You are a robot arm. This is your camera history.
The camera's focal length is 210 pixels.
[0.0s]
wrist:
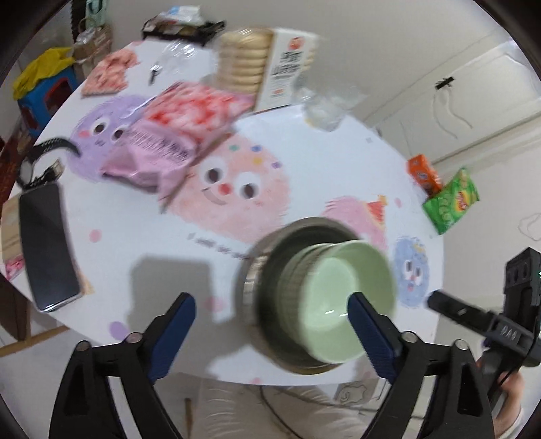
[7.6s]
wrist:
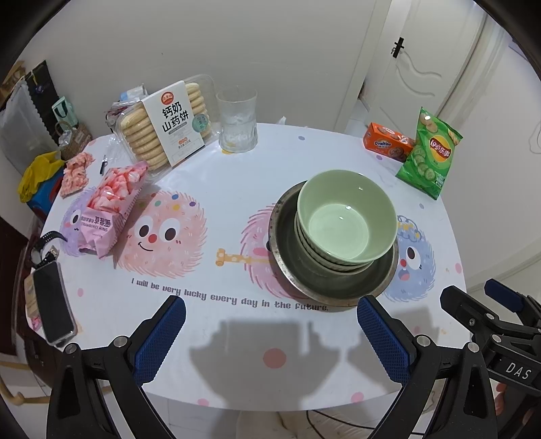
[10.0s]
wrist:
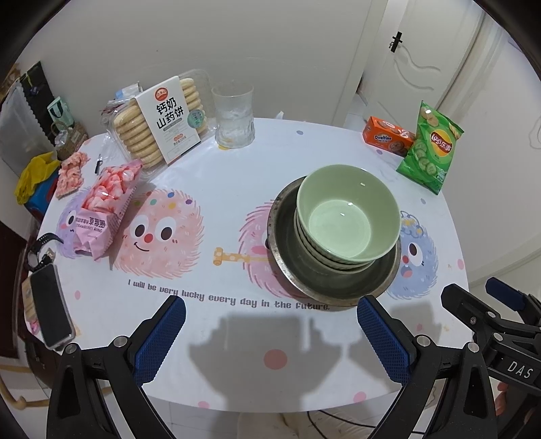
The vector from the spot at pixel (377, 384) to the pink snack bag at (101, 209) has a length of 48.4cm.
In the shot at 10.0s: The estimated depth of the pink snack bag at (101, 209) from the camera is 23.0cm.
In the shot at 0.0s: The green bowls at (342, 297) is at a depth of 21.8cm.
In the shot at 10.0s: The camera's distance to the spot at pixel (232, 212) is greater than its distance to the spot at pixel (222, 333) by 7.4cm.
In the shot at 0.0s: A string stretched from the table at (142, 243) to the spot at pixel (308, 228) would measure 19.6cm.
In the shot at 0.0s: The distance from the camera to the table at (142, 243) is 21.1cm.
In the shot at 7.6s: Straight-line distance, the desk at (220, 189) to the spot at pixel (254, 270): 15.5cm.
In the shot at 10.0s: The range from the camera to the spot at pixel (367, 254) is 22.5cm.
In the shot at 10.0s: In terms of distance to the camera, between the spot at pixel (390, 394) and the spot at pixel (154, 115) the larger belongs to the spot at pixel (154, 115).
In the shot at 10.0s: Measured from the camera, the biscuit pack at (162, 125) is 28.8cm away.
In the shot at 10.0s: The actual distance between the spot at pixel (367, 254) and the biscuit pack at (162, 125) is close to 37.5cm.
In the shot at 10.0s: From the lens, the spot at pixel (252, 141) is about 38.8cm away.
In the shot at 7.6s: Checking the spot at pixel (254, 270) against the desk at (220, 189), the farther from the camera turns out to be the desk at (220, 189).
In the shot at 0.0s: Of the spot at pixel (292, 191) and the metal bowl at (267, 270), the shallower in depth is the metal bowl at (267, 270).
